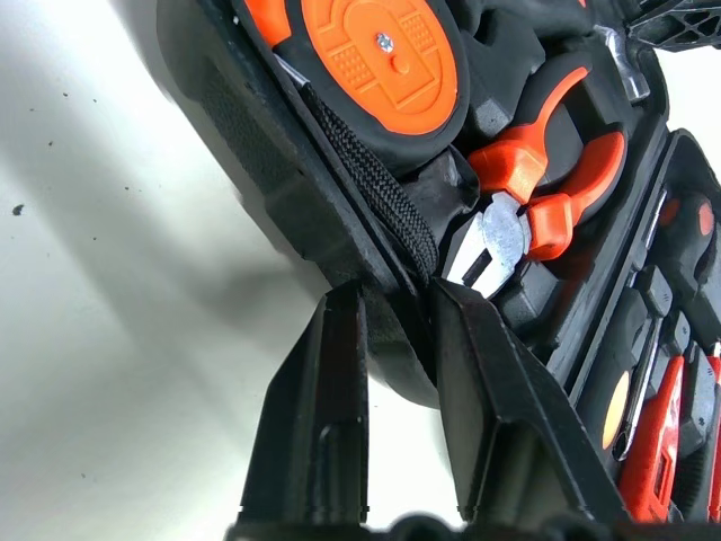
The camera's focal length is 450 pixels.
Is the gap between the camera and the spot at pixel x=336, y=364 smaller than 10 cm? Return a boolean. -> true
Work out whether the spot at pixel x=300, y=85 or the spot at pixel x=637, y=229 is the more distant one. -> the spot at pixel x=637, y=229
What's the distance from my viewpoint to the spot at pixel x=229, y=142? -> about 10.0 cm
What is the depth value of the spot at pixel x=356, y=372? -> about 6.7 cm
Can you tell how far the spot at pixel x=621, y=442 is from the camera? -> about 15.0 cm
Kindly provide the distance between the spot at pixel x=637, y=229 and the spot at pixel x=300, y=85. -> about 14.7 cm
